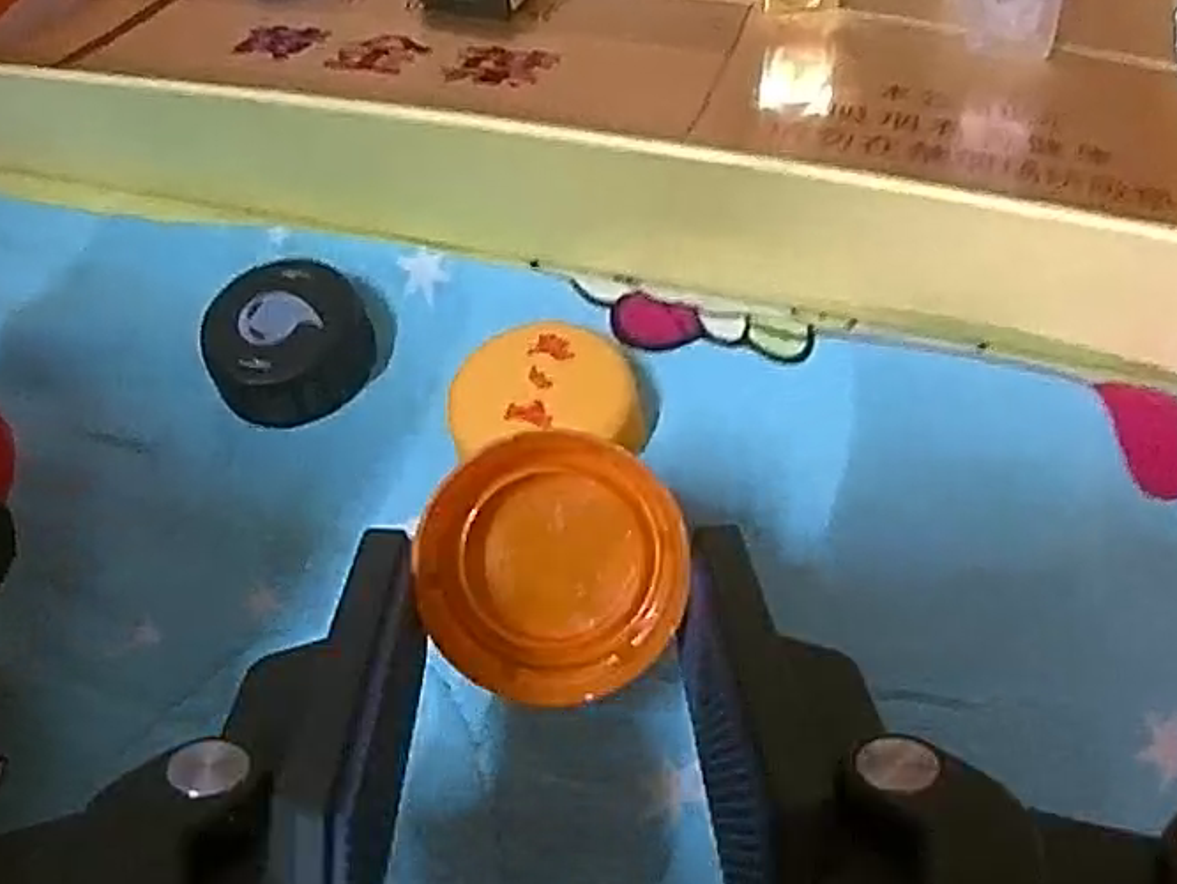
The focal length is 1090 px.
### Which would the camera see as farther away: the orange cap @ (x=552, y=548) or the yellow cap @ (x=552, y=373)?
The yellow cap.

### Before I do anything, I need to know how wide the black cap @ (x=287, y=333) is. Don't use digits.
Thirty millimetres.

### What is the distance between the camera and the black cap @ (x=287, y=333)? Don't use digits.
One hundred eighty-one millimetres.

